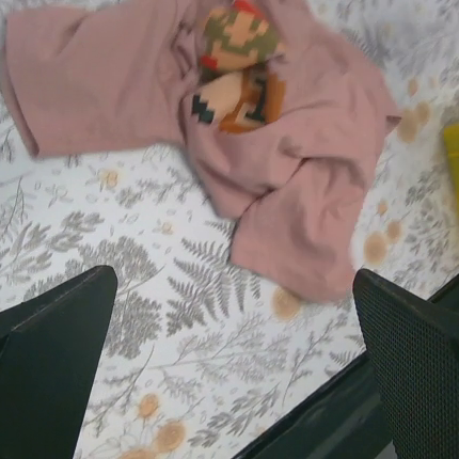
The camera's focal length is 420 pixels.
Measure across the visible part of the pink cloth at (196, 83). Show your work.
Actual size ~ 33.3 cm
Opposite edges: (53, 6), (371, 178)
Size in the image = sqrt((371 - 53)**2 + (178 - 6)**2) = 362 px
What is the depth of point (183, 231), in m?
0.389
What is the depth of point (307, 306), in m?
0.468
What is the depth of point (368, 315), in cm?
13.1
